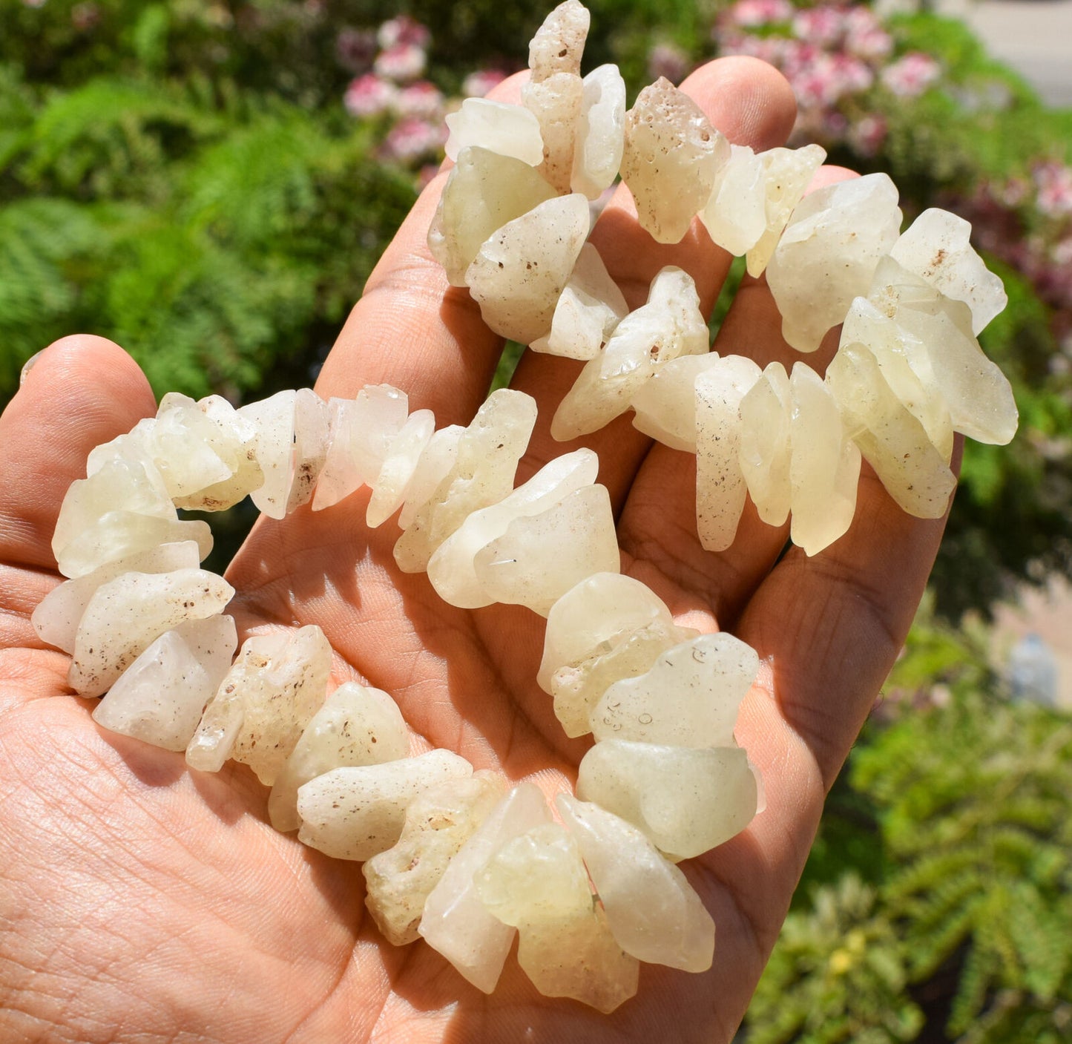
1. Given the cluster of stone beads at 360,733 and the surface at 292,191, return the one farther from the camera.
the surface at 292,191
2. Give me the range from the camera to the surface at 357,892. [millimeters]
about 204 mm
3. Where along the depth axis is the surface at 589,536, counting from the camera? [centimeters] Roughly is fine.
about 21 cm
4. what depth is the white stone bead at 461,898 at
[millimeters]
about 194 mm
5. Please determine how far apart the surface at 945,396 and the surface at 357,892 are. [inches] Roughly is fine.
about 4 in
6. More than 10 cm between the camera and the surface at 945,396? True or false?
true
